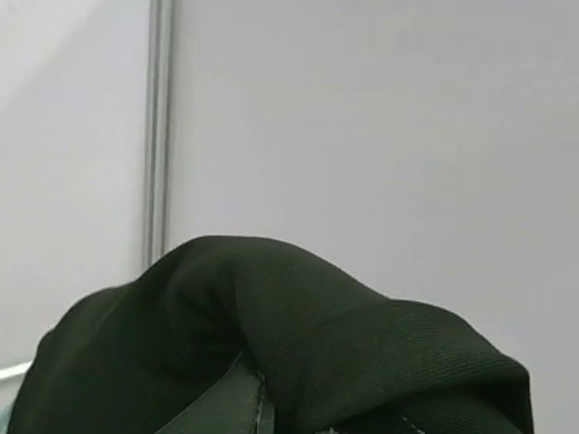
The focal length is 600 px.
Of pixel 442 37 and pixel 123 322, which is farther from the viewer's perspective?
pixel 442 37

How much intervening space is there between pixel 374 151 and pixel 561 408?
39.9 cm

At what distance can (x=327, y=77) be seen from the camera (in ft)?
2.709

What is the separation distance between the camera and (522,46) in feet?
2.350

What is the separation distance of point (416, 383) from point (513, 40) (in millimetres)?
704

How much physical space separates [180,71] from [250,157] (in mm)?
176

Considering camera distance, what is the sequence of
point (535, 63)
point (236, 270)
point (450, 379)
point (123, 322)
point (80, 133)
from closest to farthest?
point (450, 379) → point (236, 270) → point (123, 322) → point (535, 63) → point (80, 133)

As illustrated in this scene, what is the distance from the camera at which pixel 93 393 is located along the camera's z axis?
174 mm

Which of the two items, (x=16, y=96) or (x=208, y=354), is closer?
(x=208, y=354)

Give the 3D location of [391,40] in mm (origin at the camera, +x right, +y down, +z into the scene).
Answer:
(130, -223, 784)

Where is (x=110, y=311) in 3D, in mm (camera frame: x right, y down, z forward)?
(-55, 29, 183)

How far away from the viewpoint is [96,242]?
0.902 m

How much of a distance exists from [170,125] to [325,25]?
0.288 m

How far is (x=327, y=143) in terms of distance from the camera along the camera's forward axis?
0.833 m

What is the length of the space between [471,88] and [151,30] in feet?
1.558

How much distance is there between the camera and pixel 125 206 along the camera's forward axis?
941mm

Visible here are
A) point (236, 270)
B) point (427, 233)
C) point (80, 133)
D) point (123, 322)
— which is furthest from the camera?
point (80, 133)

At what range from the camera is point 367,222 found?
2.675 feet

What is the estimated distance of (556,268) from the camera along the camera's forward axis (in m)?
0.712

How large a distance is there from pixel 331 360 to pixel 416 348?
0.054ft

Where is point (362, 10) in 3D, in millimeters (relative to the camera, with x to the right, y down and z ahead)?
(95, -266, 798)

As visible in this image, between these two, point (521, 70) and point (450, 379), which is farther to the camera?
point (521, 70)

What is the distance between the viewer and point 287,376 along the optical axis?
0.103 m
